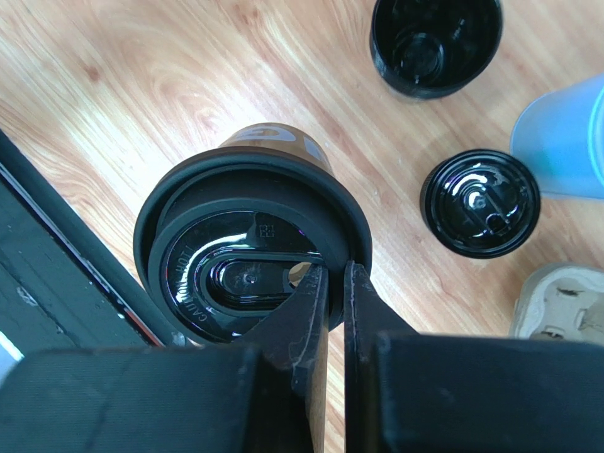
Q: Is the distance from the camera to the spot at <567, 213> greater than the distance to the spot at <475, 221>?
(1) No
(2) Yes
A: (2) Yes
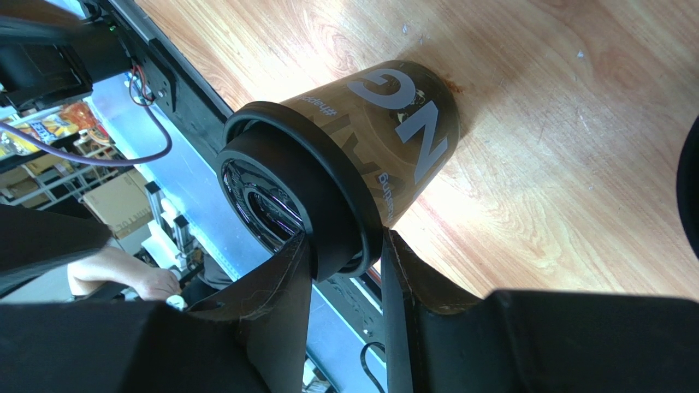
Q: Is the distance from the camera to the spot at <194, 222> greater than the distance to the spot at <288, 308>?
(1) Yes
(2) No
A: (1) Yes
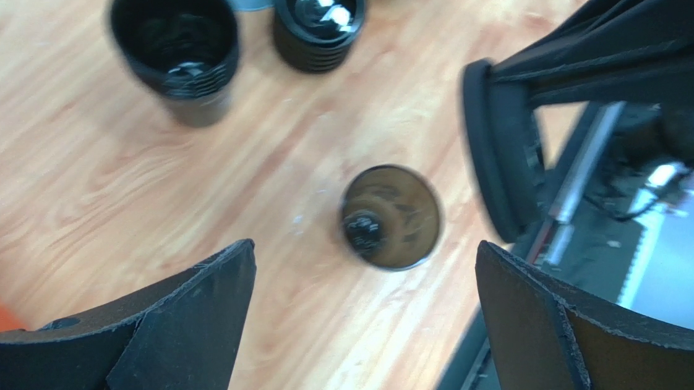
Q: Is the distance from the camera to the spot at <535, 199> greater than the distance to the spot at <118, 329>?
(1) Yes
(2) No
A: (1) Yes
